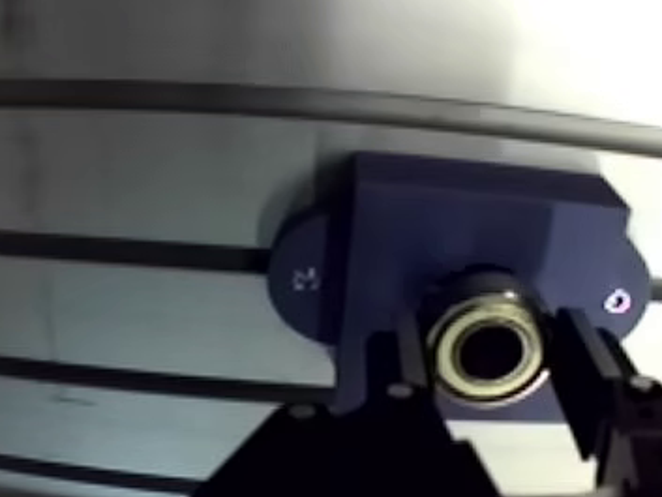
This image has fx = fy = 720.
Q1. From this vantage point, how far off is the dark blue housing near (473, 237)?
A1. About 18.6 cm from the camera.

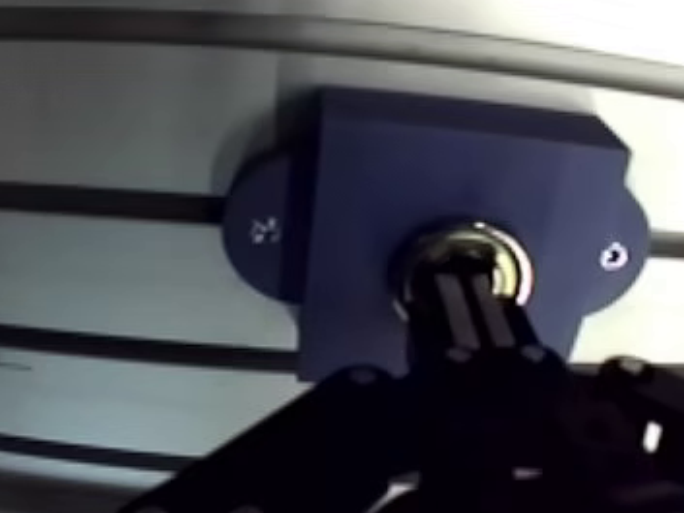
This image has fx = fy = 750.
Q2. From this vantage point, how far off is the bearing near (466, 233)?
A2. About 17.3 cm from the camera.

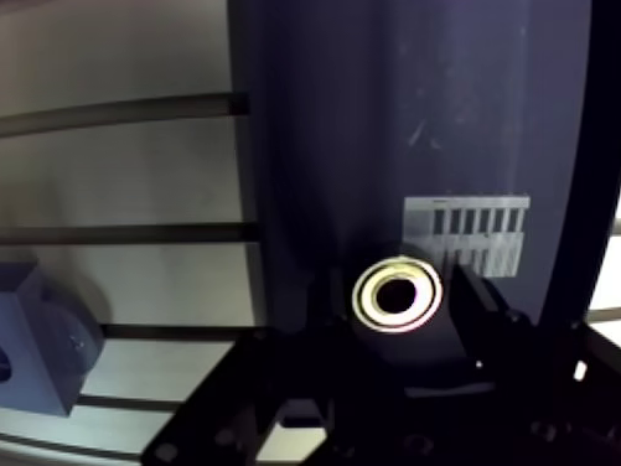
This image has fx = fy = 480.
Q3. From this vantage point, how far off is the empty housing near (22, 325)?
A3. About 17.3 cm from the camera.

